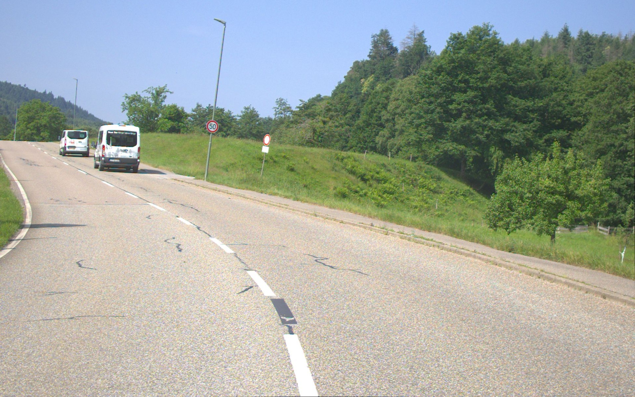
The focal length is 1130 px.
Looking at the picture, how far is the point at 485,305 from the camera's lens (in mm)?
13016

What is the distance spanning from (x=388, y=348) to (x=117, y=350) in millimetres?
2351

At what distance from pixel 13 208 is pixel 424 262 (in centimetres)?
1345

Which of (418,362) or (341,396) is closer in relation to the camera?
(341,396)

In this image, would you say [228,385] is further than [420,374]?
No

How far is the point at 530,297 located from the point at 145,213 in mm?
17106

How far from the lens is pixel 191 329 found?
11.0 meters

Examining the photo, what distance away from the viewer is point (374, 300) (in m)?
13.3

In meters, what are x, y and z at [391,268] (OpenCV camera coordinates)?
(1.15, 1.12, 17.14)

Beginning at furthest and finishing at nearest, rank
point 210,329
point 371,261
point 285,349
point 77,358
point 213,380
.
1. point 371,261
2. point 210,329
3. point 285,349
4. point 77,358
5. point 213,380

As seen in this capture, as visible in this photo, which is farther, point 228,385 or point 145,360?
point 145,360

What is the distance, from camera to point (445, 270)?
16.9 metres

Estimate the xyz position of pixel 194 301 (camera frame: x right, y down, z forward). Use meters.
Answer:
(-1.39, 1.23, 13.10)

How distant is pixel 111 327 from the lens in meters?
11.0

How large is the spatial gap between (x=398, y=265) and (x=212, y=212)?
42.6ft

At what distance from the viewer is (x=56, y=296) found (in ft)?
44.1

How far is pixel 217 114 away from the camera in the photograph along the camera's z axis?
54.0 metres

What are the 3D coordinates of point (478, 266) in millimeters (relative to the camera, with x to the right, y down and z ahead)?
(2538, 1111, 17598)

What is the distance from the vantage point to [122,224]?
25571mm

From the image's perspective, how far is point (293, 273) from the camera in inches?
640

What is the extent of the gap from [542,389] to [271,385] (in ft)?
6.42

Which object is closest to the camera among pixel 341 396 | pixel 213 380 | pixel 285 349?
pixel 341 396

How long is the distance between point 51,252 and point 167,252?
6.40ft
